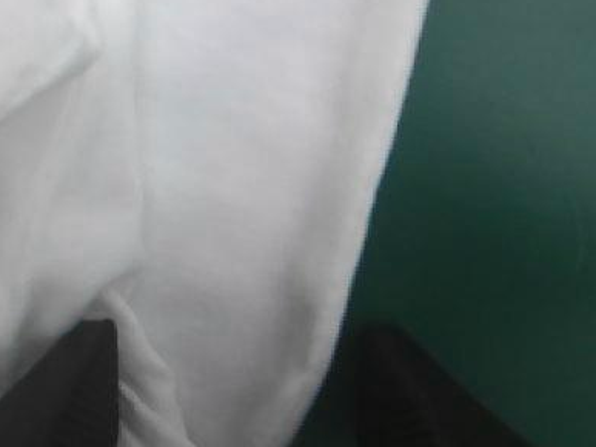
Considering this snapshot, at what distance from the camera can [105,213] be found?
0.372ft

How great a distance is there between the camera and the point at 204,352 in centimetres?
12.3

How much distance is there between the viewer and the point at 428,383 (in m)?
0.10

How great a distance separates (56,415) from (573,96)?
79mm

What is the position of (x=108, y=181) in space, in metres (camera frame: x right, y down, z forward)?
(-0.028, -0.006, 0.112)

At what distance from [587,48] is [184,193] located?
59mm

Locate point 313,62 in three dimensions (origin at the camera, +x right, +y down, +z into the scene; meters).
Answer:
(0.002, -0.022, 0.105)

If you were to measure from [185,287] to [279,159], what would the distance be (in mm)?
26

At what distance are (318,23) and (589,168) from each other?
0.04 metres

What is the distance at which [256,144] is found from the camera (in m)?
0.11

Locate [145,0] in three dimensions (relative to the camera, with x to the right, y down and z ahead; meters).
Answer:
(-0.021, -0.031, 0.104)

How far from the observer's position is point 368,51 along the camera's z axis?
105mm

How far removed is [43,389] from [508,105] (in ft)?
0.24

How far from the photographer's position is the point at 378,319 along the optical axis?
0.397ft

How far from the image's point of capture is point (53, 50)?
0.341 ft

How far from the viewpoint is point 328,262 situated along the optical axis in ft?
0.38

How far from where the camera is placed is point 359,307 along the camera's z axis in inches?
4.75
